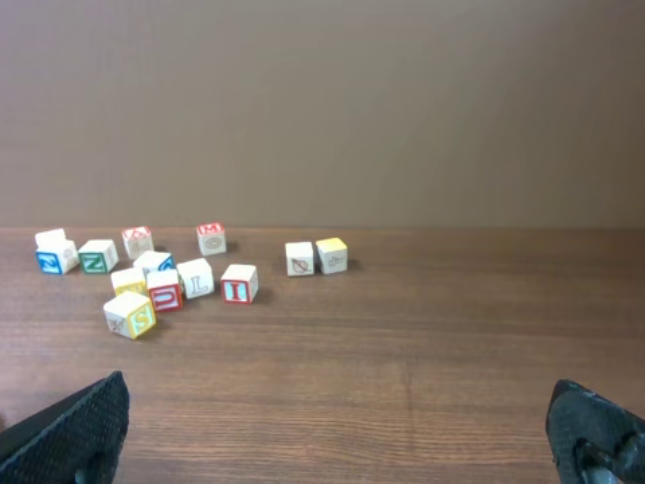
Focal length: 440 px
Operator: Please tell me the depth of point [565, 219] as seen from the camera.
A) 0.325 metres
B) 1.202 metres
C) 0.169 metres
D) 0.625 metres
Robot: D) 0.625 metres
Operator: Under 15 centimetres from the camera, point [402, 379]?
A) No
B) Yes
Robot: A) No
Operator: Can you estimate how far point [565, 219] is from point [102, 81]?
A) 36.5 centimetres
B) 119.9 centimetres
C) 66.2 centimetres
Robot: C) 66.2 centimetres
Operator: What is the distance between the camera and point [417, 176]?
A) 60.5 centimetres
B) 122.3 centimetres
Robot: A) 60.5 centimetres
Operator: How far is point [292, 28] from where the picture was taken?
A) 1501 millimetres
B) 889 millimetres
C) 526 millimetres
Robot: C) 526 millimetres
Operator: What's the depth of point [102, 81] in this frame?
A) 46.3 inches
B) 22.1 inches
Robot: B) 22.1 inches
